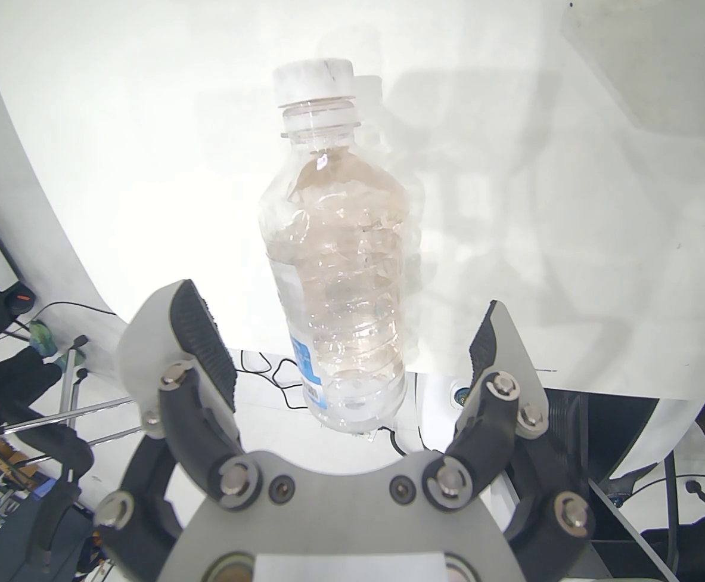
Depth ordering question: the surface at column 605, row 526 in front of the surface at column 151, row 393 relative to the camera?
no
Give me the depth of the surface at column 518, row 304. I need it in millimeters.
173 mm
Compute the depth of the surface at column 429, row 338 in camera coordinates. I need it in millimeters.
197 mm
